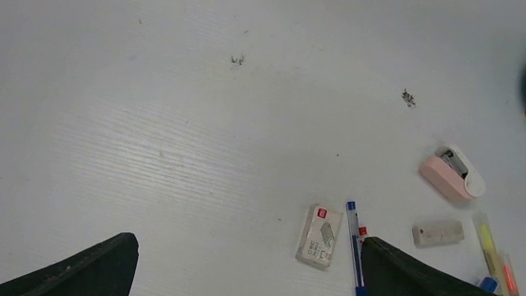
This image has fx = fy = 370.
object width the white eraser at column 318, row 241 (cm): 3.2
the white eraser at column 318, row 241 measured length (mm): 57
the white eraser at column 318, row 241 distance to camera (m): 0.348
